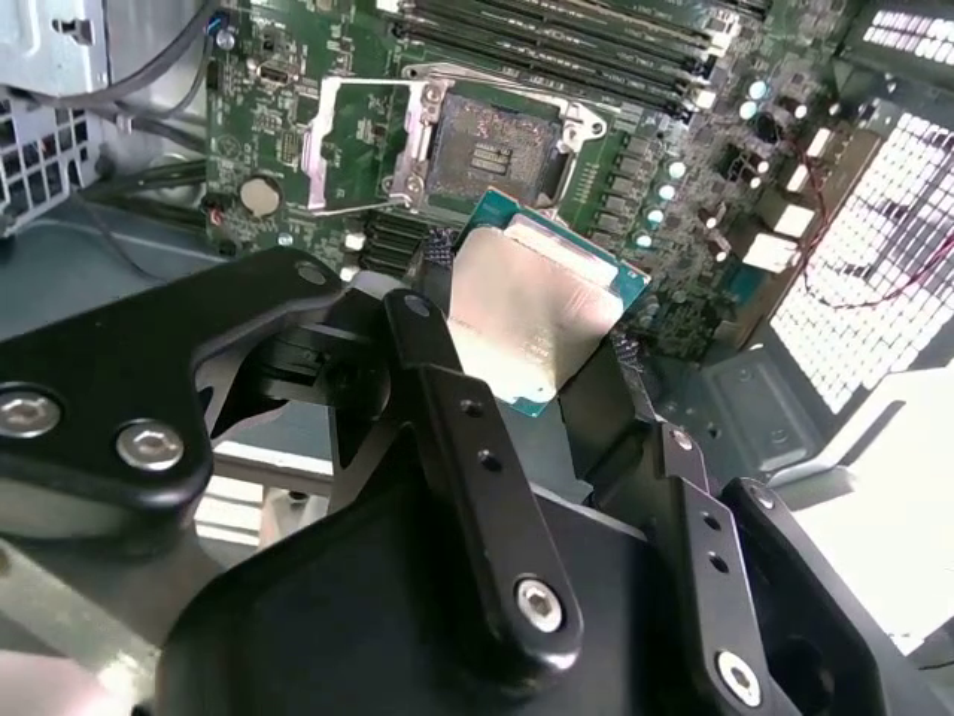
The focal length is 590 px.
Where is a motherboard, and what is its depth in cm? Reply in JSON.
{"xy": [634, 120], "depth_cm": 29.0}
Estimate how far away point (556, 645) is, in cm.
5.9
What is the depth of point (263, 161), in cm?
30.7
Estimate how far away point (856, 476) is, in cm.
23.7
